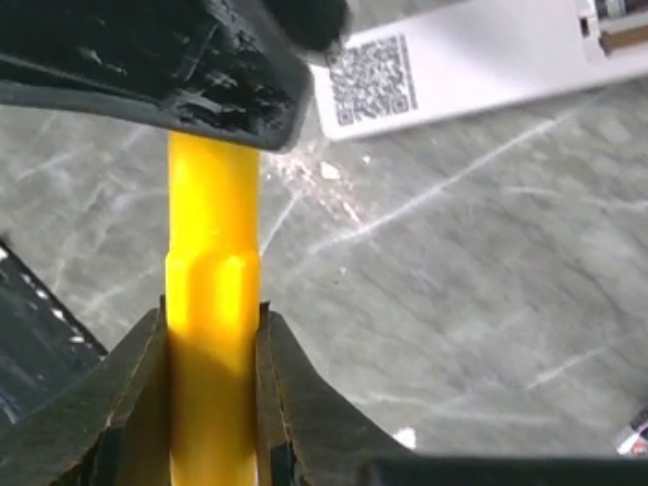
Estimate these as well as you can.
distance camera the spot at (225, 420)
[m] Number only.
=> 0.132
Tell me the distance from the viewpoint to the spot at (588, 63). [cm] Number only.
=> 22.8
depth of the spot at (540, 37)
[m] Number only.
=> 0.231
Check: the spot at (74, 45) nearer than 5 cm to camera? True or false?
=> false
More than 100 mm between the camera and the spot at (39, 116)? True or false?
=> true
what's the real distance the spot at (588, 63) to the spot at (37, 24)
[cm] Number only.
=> 17.8
